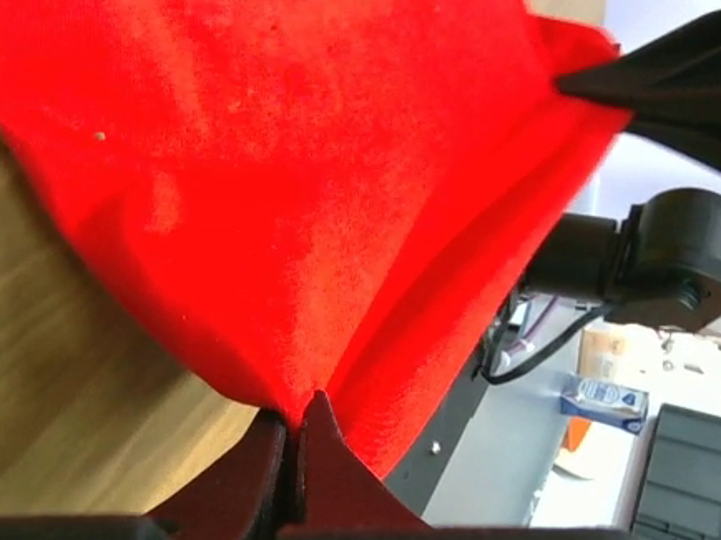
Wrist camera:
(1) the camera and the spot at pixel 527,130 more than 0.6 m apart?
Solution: no
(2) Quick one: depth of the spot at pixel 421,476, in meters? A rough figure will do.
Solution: approx. 0.40 m
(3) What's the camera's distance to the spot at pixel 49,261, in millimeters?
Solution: approx. 138 mm
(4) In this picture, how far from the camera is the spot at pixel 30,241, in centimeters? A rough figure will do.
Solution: approx. 13 cm
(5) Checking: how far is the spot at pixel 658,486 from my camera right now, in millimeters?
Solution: approx. 2704 mm
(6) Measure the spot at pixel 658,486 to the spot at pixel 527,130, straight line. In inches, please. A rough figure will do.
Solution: approx. 113 in
